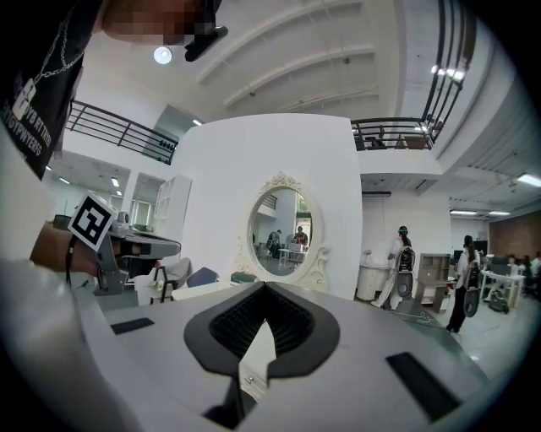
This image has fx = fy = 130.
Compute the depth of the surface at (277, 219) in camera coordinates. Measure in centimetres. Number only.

85

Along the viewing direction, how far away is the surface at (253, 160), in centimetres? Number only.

103

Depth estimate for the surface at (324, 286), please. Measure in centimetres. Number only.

58

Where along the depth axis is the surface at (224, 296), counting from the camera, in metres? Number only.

0.08

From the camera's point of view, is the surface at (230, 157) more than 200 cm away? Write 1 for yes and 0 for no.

0

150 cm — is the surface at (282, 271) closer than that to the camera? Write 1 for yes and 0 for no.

1

